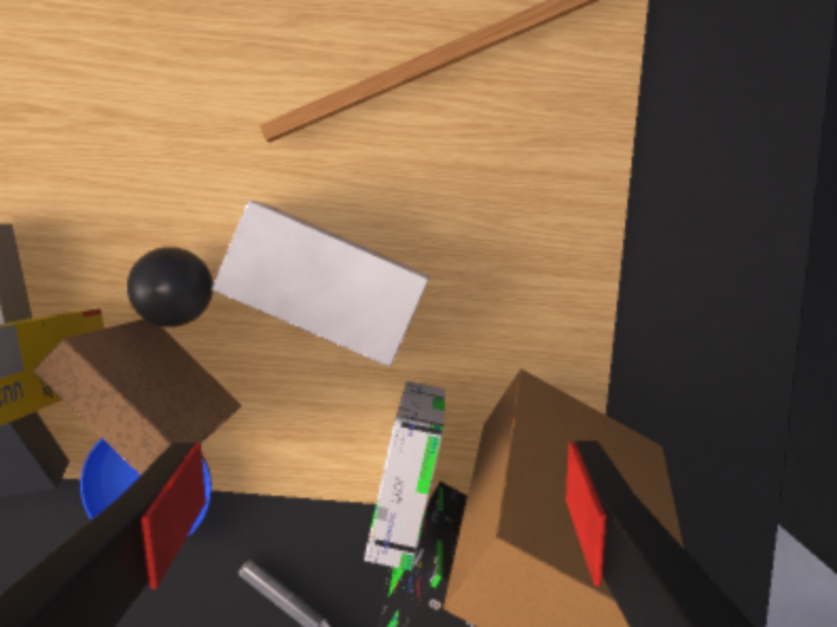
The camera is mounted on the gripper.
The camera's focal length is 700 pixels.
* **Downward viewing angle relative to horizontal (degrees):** 84
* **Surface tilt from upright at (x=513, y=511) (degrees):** 19
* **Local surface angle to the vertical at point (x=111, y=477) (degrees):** 88
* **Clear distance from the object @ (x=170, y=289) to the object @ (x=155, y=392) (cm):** 0.5
